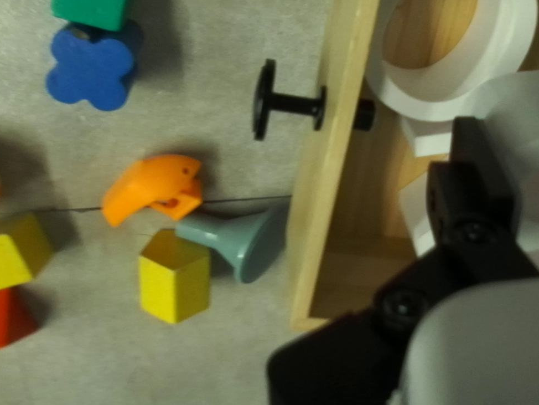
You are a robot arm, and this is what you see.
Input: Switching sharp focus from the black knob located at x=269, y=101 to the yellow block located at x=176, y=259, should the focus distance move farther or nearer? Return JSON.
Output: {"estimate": "farther"}
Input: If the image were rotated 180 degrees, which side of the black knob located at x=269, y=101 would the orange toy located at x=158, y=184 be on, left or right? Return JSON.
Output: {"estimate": "right"}
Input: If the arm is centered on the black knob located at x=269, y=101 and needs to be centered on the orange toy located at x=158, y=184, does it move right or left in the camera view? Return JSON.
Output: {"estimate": "left"}
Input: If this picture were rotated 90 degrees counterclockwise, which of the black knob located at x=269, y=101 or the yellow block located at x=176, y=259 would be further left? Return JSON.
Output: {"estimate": "the black knob"}
